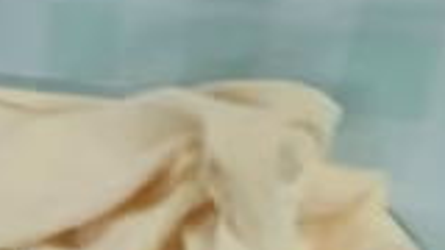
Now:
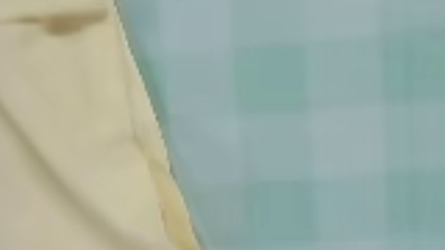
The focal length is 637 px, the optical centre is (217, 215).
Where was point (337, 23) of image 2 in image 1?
out of view
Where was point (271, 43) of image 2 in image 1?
out of view
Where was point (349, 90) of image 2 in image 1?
out of view
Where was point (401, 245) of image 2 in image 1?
out of view
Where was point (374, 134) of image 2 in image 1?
out of view
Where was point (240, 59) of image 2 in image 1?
out of view
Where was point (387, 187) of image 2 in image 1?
out of view
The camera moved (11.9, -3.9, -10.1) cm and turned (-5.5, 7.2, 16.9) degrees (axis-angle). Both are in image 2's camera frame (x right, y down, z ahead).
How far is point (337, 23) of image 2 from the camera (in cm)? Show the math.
In image 1: out of view, so can't triangulate
Estimated depth ~ 35.6 cm
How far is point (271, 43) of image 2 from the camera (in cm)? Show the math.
In image 1: out of view, so can't triangulate
Estimated depth ~ 36.1 cm
